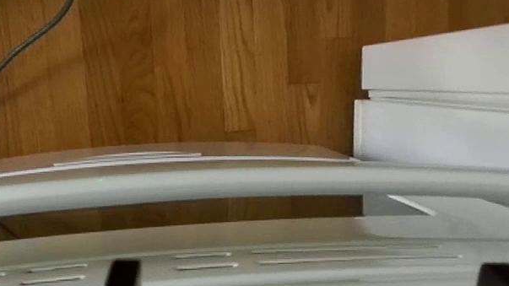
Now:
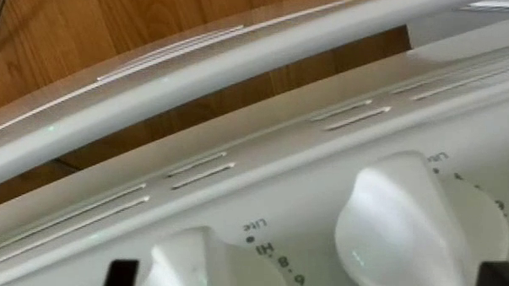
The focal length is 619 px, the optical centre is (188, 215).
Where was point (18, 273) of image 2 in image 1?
out of view
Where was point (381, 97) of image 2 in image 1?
[242, 254]
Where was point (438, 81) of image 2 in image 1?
[294, 253]
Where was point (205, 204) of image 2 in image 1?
out of view
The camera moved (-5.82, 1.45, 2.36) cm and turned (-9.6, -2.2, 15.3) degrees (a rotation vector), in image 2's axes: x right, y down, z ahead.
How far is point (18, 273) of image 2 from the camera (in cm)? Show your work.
Same point in image 1: out of view, so can't triangulate
Estimated depth ≈ 26.5 cm
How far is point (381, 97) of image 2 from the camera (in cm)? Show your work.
Same point in image 1: (242, 254)
Lens distortion: small
With the camera's turn undone = (242, 254) rotated by (9.6, 2.2, -15.3) degrees = (261, 132)
Shift in x = 261 - 381 = -120 px
Pixels from centre = 261 - 188 = 73 px
Depth = (focal length * move right - pixels from centre * move ahead) / shift = (619 * (-5.82) - 73 * 2.36) / (-120) = (-3602.58 - 172.28) / (-120) = -3774.86 / (-120) = 31.5 cm
